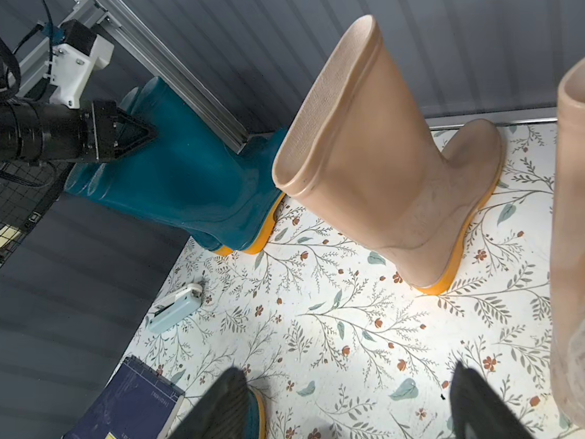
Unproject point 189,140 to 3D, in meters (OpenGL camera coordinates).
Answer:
(-0.144, 0.110, -0.538)

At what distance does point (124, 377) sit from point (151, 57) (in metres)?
0.569

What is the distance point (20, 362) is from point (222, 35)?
24.48 inches

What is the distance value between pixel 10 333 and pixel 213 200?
40.1 centimetres

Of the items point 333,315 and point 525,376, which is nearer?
point 525,376

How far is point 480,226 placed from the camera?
41.8 centimetres

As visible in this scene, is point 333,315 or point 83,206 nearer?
point 333,315

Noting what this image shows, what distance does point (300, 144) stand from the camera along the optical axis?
26.5 cm

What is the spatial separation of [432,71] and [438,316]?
0.331m

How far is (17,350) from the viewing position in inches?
27.19

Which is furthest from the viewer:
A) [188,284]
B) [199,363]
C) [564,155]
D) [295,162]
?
[188,284]

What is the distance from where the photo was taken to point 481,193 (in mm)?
411

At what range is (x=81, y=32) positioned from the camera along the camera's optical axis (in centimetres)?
42.4

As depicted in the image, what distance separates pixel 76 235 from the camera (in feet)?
2.381

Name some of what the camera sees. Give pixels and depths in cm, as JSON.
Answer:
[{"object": "dark blue book", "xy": [122, 422], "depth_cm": 62.9}]

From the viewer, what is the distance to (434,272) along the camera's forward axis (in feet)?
1.243

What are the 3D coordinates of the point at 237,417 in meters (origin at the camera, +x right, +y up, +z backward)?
(-0.012, -0.045, -0.094)

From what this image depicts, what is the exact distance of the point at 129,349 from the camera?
2.430 feet
